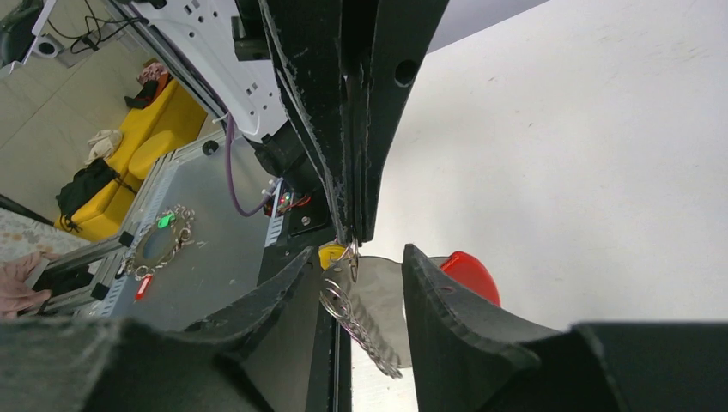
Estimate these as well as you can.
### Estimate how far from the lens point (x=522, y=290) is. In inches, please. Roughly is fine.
Looks like 15 inches.

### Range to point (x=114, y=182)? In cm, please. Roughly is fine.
It's about 225 centimeters away.

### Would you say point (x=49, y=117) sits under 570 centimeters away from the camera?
yes

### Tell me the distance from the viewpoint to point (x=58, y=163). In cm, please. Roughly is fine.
The camera is 240 centimeters from point (x=58, y=163).

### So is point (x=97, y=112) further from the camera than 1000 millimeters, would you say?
yes

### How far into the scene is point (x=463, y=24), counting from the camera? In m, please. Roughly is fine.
Depth: 0.71 meters.

